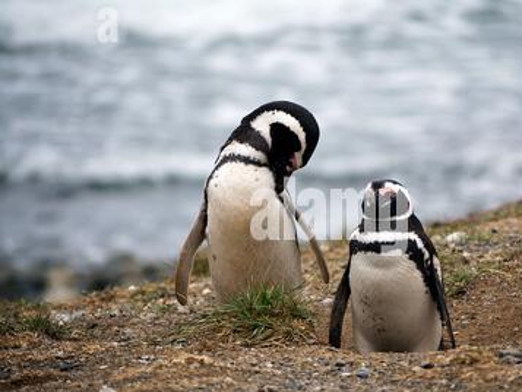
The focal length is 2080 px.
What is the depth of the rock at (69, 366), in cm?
1046.1
